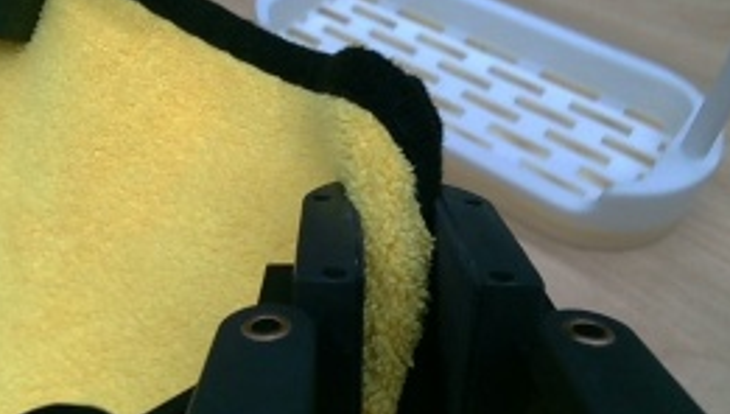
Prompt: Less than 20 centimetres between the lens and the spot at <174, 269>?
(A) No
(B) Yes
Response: (B) Yes

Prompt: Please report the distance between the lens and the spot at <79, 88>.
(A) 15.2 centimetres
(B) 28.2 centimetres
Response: (A) 15.2 centimetres

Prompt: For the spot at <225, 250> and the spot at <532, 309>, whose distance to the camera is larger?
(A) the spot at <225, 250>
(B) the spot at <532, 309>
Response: (A) the spot at <225, 250>

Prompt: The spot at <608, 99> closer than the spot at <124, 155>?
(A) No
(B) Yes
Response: (A) No

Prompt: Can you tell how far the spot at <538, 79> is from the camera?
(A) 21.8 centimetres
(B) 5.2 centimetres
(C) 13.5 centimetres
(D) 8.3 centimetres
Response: (A) 21.8 centimetres

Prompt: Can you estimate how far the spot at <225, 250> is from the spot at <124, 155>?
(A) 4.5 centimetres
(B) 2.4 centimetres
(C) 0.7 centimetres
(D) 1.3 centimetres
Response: (A) 4.5 centimetres

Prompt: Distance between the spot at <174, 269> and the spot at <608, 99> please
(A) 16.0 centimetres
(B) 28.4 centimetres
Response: (A) 16.0 centimetres

